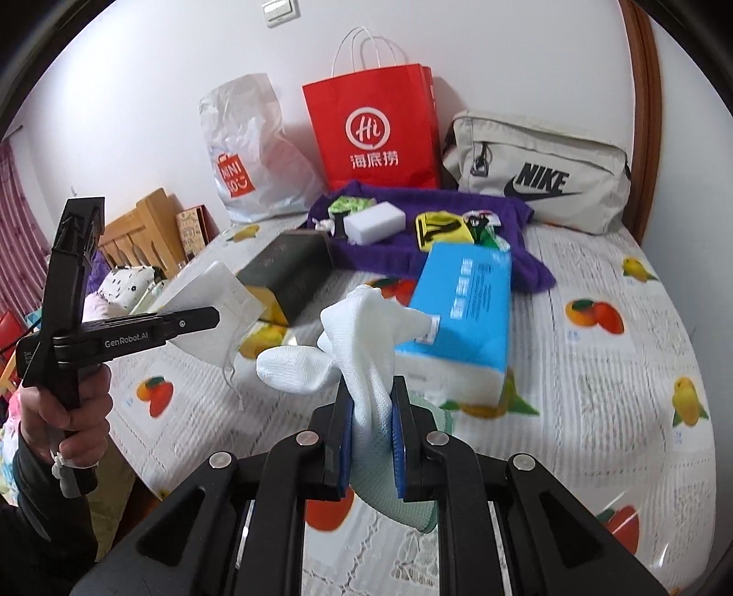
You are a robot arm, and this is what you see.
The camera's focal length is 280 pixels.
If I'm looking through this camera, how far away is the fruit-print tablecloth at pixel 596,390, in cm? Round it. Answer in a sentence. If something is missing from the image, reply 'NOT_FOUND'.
The range from the camera to the fruit-print tablecloth at pixel 596,390 is 19 cm.
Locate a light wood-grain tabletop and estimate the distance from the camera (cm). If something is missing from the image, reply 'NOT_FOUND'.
NOT_FOUND
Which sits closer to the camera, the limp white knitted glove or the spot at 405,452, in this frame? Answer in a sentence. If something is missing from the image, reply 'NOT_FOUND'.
Weighing the limp white knitted glove against the spot at 405,452 for camera distance, the nearer is the spot at 405,452.
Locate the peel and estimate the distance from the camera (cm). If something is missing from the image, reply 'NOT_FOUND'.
NOT_FOUND
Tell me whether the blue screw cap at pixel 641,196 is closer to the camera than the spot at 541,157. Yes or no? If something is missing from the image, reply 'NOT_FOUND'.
NOT_FOUND
